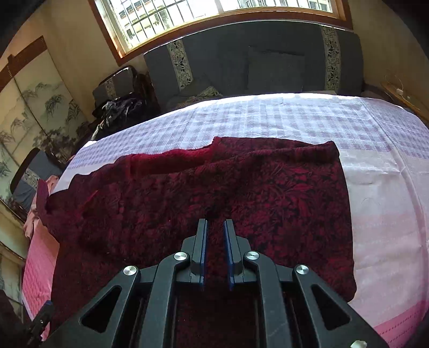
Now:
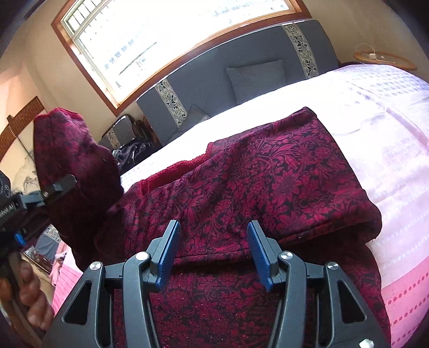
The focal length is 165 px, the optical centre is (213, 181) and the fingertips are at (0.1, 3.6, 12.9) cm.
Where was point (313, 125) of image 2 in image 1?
[333, 169]
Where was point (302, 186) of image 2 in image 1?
[305, 244]
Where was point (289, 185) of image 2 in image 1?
[295, 239]
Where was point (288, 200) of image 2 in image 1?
[290, 254]
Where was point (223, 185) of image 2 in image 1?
[224, 201]
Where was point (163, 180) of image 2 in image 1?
[156, 167]
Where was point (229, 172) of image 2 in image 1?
[234, 188]
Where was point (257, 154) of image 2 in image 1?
[270, 181]
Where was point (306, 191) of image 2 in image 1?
[306, 251]
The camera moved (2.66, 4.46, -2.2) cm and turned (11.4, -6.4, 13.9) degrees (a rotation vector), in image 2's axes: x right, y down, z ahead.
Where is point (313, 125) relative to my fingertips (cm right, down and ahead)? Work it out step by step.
Same point in image 1: (333, 169)
Lens distortion: too large to triangulate
Estimated depth ~ 15.3 cm
Right of the camera ~ 11.1 cm
Down from the camera ~ -6.3 cm
From the fingertips = (right, down, depth) - fingertips = (11.1, -6.3, 15.3) - (0.1, 3.6, 12.9) = (11.0, -9.9, 2.4) cm
Between the fingers? no
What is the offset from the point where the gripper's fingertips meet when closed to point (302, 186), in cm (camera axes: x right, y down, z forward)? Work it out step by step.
Same point in image 1: (305, 244)
Lens distortion: too large to triangulate
Estimated depth ~ 11.7 cm
Right of the camera ~ 7.0 cm
Down from the camera ~ 0.4 cm
From the fingertips = (right, down, depth) - fingertips = (7.0, 0.4, 11.7) - (0.1, 3.6, 12.9) = (6.9, -3.2, -1.2) cm
Between the fingers? no
